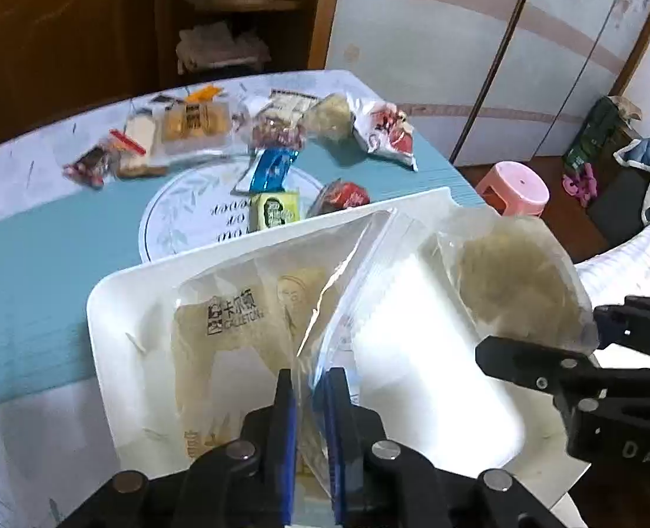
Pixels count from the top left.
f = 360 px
> how far away is the desk at (12, 314) from the camera in this shot
[centimetres]
24.2 cm
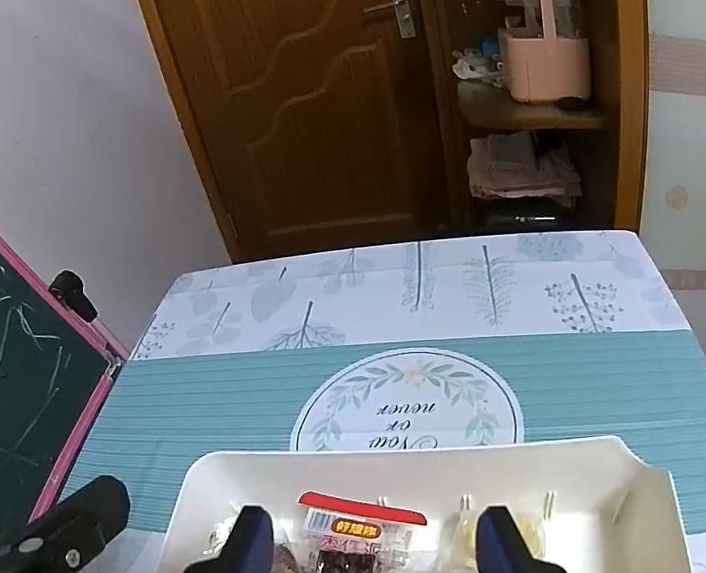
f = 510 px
> how far away is the tray at (206, 469) from the camera in this shot
[centimetres]
32.4 cm
